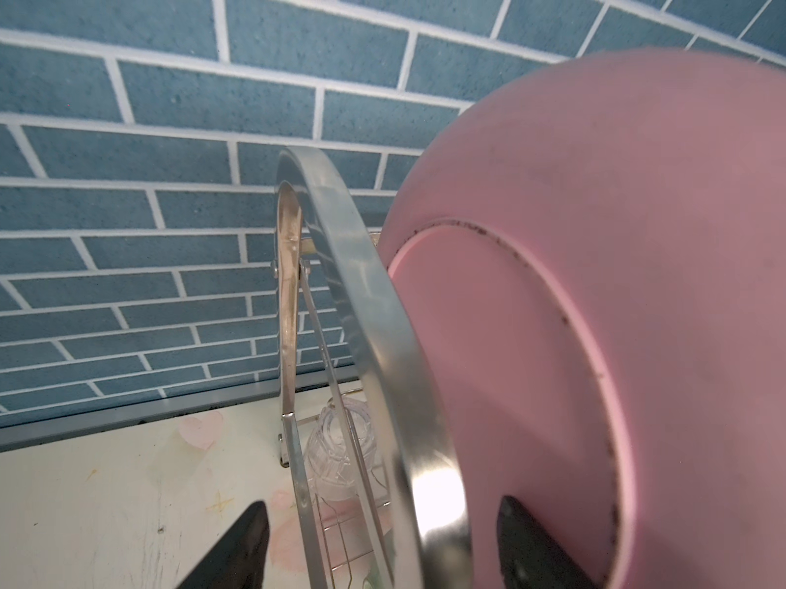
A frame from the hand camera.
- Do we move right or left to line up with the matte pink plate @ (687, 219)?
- Should be right.
